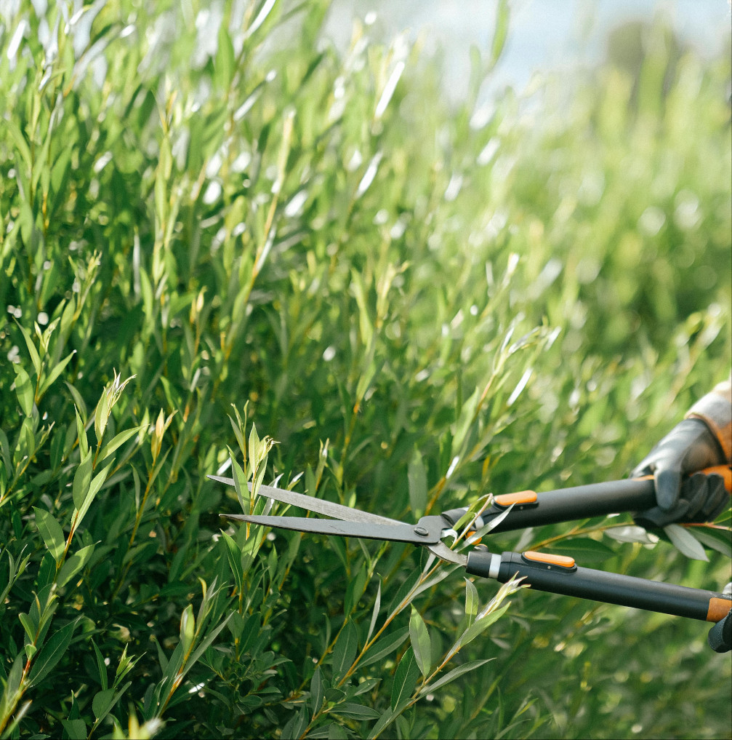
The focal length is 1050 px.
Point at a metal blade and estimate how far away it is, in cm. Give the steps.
Pixel: (347, 527)
Endpoints: (221, 514), (438, 536)
Apparent size = sqrt((438 - 221)^2 + (536 - 514)^2) = 218 px
Real size ≈ 23.3 cm
Distance from the camera = focal length * real size / apparent size = 1050 * 23.3 / 218 = 112.2 cm
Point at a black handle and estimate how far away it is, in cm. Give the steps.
Pixel: (575, 503)
Endpoints: (483, 519), (653, 491)
Apparent size = sqrt((653 - 483)^2 + (519 - 491)^2) = 172 px
Real size ≈ 21.0 cm
Distance from the camera = focal length * real size / apparent size = 1050 * 21.0 / 172 = 128.2 cm
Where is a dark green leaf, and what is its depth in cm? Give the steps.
Pixel: (51, 653)
Endpoints: (29, 685), (75, 619)
Apparent size = sqrt((75 - 29)^2 + (685 - 619)^2) = 80 px
Real size ≈ 7.9 cm
Distance from the camera = focal length * real size / apparent size = 1050 * 7.9 / 80 = 103.7 cm
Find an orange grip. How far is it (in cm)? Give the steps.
Pixel: (550, 559)
Endpoints: (522, 554), (573, 563)
Apparent size = sqrt((573 - 522)^2 + (563 - 554)^2) = 52 px
Real size ≈ 5.8 cm
Distance from the camera = focal length * real size / apparent size = 1050 * 5.8 / 52 = 117.1 cm
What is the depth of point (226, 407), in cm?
134.0
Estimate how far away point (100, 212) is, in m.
1.44
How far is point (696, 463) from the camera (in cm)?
144.2
